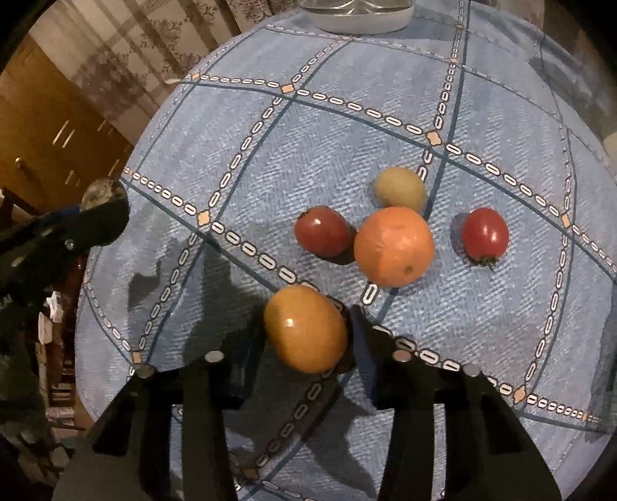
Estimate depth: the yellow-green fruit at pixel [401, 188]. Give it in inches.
4.5 in.

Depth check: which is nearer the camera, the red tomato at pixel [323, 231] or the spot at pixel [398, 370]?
Going with the spot at pixel [398, 370].

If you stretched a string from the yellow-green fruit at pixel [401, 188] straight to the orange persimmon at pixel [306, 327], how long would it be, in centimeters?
Straight line: 8.4 cm.

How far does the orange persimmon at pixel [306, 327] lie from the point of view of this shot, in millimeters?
About 98 mm from the camera.

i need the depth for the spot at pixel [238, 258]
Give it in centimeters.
Depth: 14.9 cm.

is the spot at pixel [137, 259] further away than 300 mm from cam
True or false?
false

